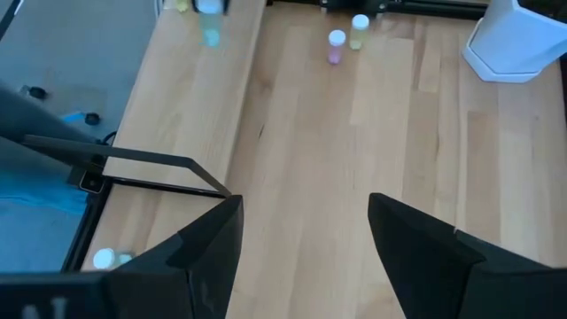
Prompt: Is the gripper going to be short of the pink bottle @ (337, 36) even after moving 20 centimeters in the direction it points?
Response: Yes.

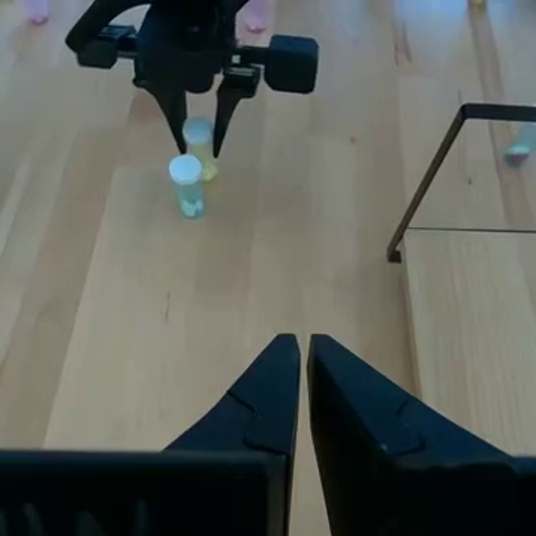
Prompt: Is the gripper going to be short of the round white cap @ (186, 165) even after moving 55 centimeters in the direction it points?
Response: No.

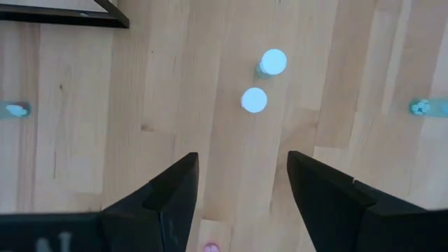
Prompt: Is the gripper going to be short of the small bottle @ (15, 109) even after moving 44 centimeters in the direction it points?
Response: No.

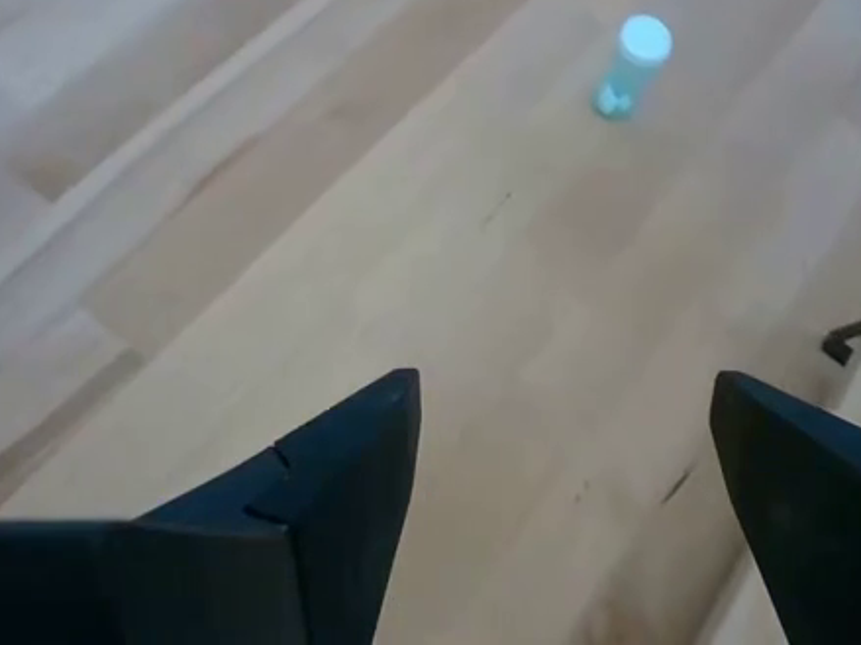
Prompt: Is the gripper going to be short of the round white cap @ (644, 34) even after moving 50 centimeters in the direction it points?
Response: No.

